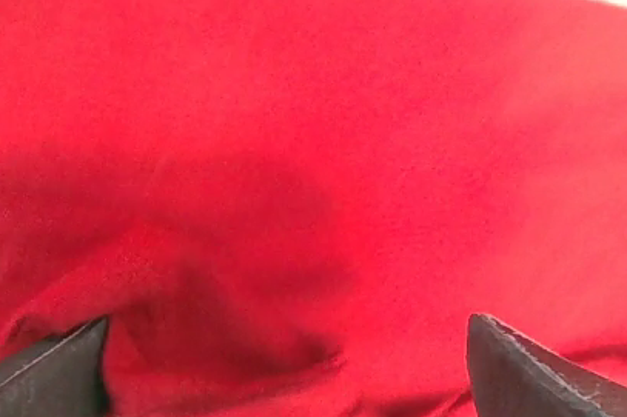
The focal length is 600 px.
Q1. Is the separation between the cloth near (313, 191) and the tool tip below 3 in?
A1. yes

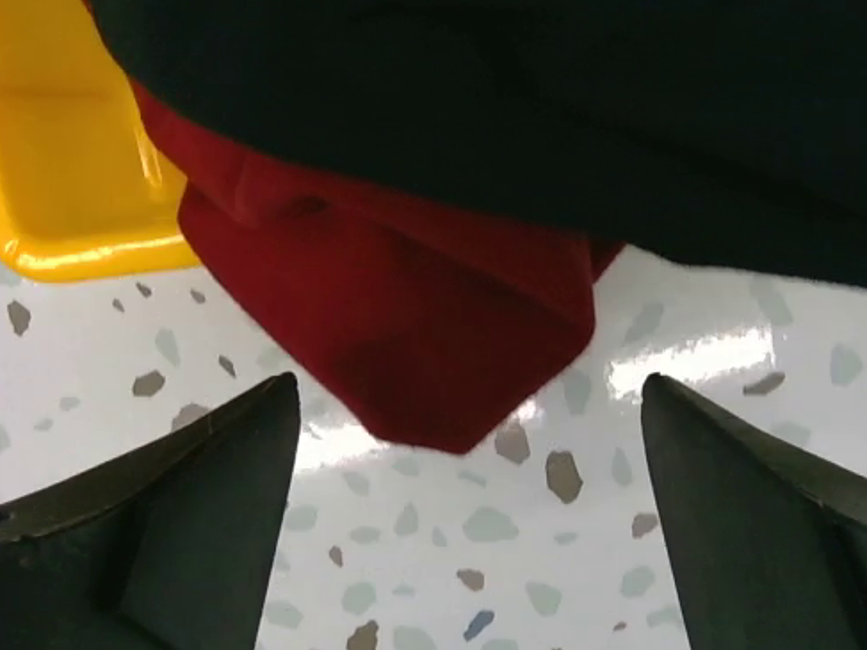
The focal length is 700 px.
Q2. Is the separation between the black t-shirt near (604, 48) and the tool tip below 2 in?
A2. no

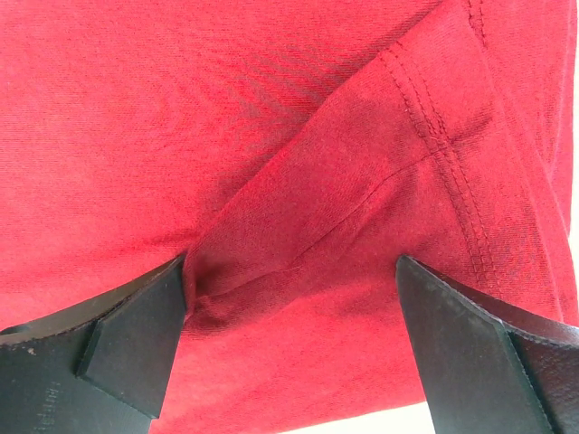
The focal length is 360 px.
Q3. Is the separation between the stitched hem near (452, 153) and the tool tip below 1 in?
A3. no

